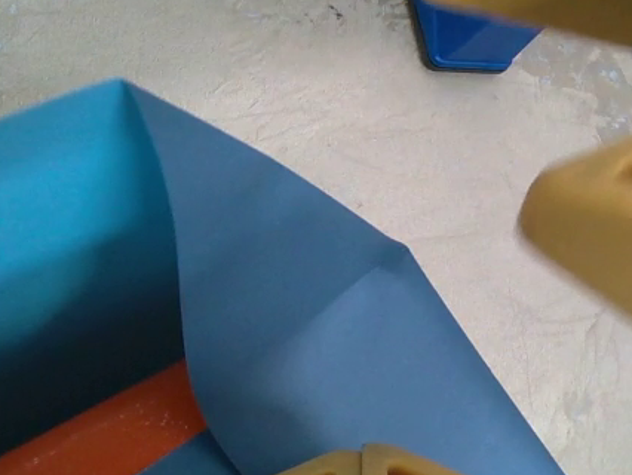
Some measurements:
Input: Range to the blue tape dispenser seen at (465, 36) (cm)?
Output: around 30.8 centimeters
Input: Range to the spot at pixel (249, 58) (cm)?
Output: around 28.4 centimeters
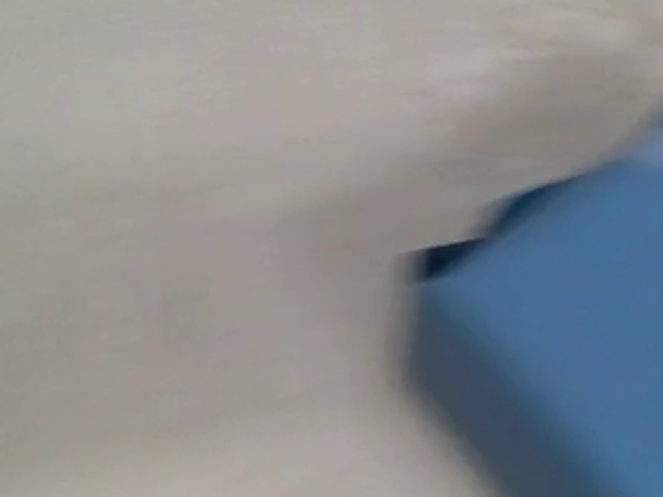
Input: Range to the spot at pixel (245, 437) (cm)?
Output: around 26.0 centimeters
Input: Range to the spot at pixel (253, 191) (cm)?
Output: around 29.9 centimeters
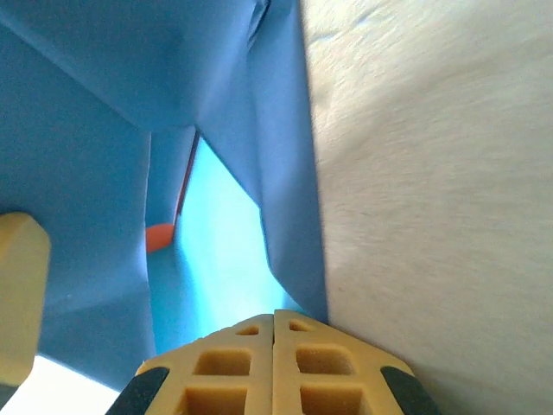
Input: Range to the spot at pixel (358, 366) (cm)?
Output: around 6.4 centimeters
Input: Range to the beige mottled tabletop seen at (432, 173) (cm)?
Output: around 5.2 centimeters
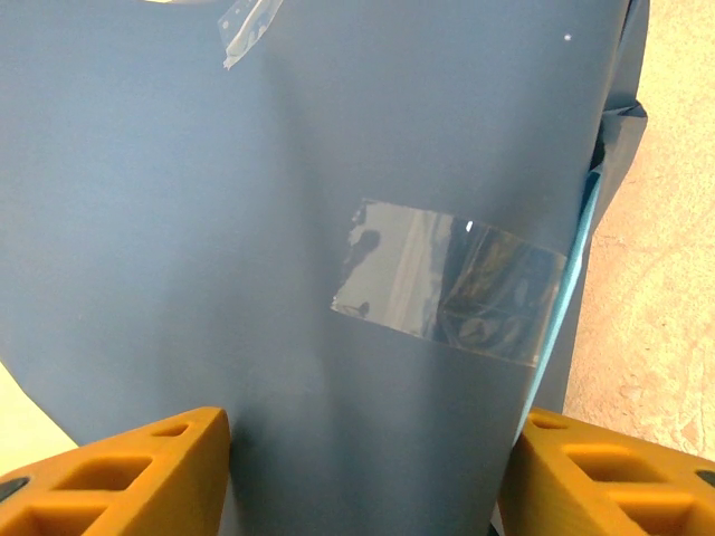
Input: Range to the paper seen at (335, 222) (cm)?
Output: around 9.2 centimeters
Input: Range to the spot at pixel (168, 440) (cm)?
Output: around 7.6 centimeters
